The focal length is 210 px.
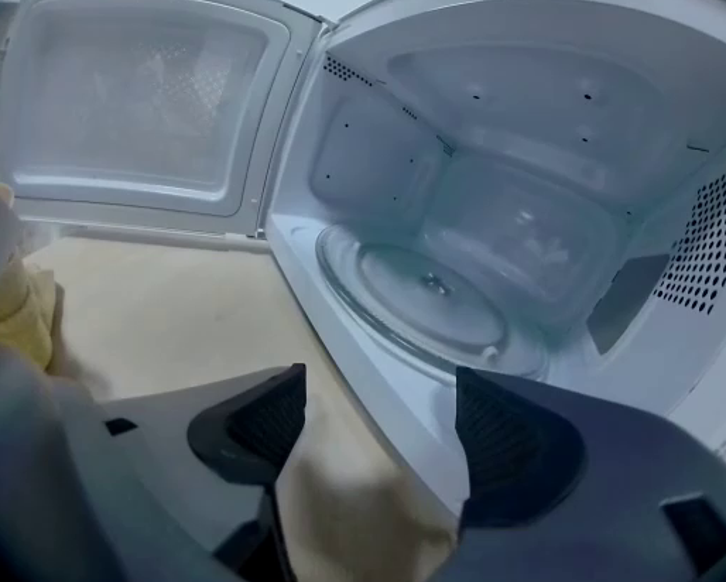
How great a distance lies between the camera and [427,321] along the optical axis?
15.6 cm

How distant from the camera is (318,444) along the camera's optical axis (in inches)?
4.41

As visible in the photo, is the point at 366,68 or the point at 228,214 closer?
the point at 366,68

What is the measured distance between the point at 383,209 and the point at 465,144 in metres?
0.163

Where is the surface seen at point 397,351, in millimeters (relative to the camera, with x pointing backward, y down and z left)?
(-122, 35, -20)

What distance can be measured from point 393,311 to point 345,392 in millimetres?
66

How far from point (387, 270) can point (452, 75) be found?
204 mm

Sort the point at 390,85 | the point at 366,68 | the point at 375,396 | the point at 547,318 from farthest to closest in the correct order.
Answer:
1. the point at 547,318
2. the point at 390,85
3. the point at 366,68
4. the point at 375,396

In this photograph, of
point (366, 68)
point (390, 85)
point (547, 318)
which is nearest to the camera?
point (366, 68)

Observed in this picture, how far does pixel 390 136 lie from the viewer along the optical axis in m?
0.228

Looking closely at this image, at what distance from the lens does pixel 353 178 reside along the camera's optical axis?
0.246 m

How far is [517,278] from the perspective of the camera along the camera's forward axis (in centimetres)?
26.2

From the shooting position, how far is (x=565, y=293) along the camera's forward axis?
210 millimetres

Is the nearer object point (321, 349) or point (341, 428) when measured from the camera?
point (341, 428)

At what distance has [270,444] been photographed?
0.233 ft

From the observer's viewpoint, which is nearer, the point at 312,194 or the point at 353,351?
the point at 353,351

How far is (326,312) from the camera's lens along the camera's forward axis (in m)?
0.138

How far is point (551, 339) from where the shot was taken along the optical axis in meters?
0.198

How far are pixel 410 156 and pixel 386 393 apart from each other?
0.304m

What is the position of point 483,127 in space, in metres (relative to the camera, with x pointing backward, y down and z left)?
(-0.191, -0.196, -0.147)

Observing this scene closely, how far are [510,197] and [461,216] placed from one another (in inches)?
3.40

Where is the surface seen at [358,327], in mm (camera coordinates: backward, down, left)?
(-128, 22, 3)

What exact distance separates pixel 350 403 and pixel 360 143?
0.263 m
